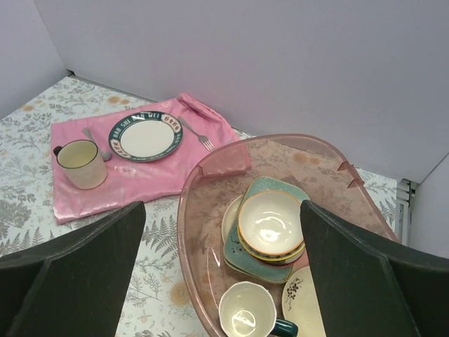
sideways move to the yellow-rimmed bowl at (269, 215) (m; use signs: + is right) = 0.076
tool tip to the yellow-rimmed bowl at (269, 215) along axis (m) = 0.163
